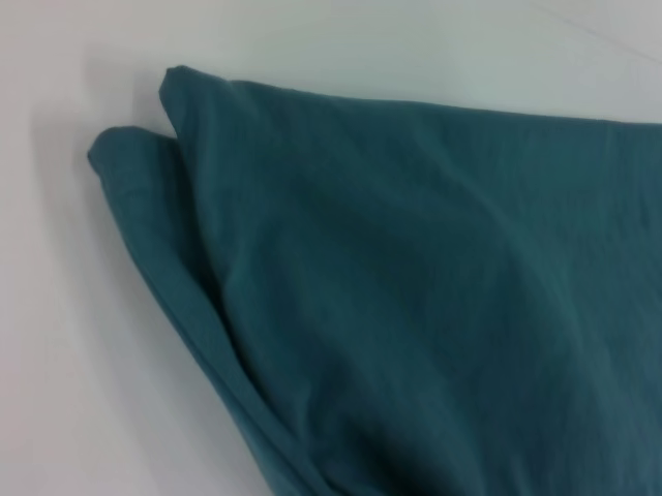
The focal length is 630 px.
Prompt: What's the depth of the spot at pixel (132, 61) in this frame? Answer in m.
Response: 0.224

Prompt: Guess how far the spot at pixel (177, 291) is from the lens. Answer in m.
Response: 0.198

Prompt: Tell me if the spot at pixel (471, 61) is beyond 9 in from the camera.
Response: yes

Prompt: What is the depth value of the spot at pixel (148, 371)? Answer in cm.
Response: 18.9

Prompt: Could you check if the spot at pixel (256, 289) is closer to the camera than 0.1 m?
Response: no

